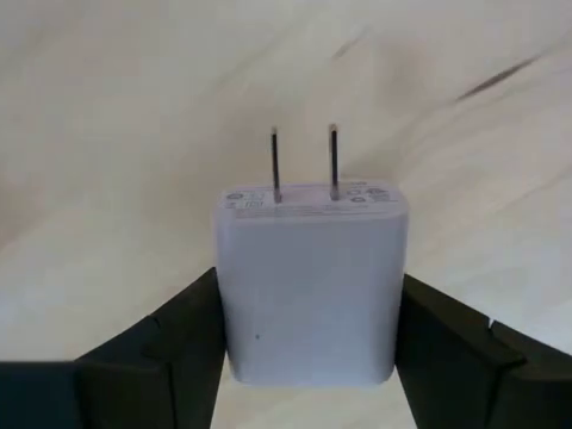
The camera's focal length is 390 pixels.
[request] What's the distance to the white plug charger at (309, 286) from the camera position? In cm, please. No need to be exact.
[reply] 8 cm
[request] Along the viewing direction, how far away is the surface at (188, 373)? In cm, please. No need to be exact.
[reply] 7 cm
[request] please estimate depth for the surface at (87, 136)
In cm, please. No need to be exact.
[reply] 13 cm
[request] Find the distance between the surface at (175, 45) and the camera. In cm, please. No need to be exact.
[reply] 12 cm
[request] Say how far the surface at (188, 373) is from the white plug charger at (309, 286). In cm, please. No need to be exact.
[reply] 3 cm
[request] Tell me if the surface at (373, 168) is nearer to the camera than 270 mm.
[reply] yep
